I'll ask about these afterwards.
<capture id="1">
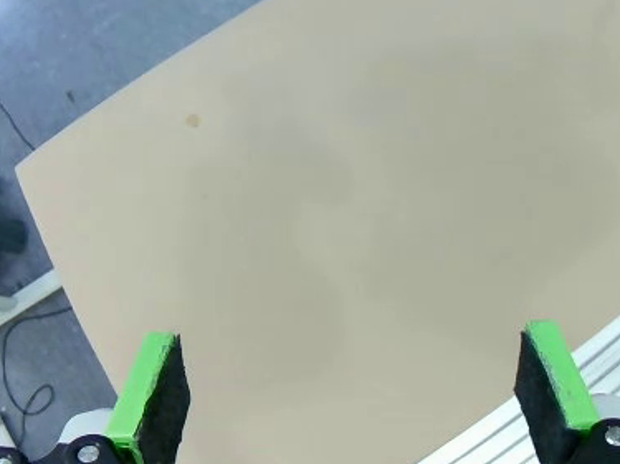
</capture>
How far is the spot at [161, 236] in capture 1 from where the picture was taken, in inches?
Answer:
28.8
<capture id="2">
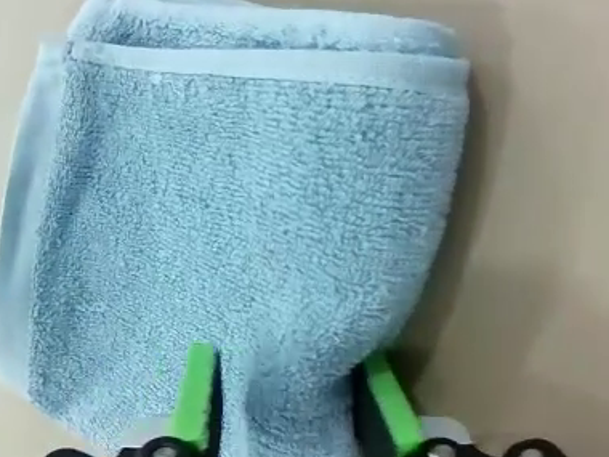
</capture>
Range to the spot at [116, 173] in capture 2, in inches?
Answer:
6.8
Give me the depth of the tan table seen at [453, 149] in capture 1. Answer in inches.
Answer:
27.6
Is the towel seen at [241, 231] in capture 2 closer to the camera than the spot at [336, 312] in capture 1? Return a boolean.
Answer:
True
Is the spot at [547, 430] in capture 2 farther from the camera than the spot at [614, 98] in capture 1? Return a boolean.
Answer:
False
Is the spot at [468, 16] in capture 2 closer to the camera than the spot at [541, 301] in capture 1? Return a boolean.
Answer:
True
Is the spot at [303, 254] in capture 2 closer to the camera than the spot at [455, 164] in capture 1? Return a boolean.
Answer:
True
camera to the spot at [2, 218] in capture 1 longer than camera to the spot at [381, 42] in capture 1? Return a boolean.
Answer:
True
